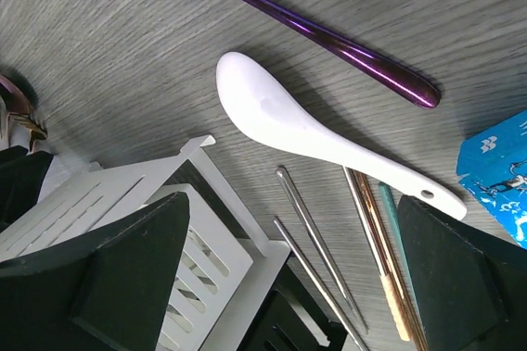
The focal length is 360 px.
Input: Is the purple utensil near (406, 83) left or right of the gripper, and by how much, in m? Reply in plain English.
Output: From here, 0.045 meters to the right.
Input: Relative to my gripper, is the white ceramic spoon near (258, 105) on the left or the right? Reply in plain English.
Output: That's left.
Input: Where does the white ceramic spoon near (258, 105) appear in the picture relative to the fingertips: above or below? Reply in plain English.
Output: In the picture, the white ceramic spoon near (258, 105) is above the fingertips.
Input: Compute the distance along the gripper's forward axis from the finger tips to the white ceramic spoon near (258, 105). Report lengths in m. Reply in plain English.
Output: The white ceramic spoon near (258, 105) is 0.041 meters ahead.
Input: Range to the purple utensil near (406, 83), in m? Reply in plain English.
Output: 0.141 meters or so.
